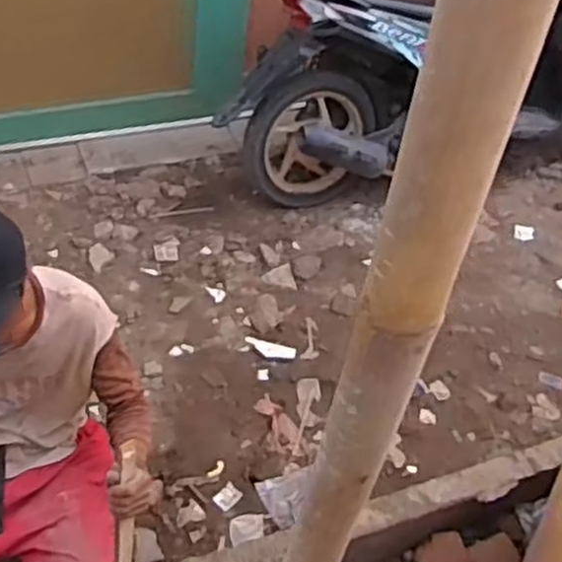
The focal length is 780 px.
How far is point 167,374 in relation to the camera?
7.190 ft

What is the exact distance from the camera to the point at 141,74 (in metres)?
2.841

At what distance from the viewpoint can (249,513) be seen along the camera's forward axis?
1949mm

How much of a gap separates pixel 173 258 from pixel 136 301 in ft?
0.769

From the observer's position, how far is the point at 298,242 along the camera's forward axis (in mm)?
2639

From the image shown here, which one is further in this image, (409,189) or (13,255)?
(13,255)

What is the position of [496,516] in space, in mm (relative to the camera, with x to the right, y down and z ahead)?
(491, 544, 1830)

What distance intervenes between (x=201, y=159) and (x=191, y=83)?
10.97 inches

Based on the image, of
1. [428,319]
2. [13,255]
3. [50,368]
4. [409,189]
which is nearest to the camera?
[409,189]

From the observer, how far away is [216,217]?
2.738m

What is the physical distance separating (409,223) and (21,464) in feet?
4.269

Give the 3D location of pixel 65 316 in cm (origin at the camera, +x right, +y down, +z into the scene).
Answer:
(-40.0, 6.7, 140.8)

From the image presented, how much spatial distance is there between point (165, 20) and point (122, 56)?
20.0 centimetres

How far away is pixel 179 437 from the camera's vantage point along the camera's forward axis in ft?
6.927

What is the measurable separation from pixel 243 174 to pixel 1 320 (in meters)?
1.688

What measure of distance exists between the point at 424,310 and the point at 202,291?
6.500ft

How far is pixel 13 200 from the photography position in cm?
264.8

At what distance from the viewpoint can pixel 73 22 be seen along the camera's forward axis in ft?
8.745

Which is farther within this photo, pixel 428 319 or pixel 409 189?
pixel 428 319

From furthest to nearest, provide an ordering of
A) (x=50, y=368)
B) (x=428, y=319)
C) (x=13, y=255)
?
(x=50, y=368) > (x=13, y=255) > (x=428, y=319)

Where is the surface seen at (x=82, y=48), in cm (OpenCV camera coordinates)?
(-70.9, -82.1, 273.1)

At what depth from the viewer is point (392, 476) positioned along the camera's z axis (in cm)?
206.7
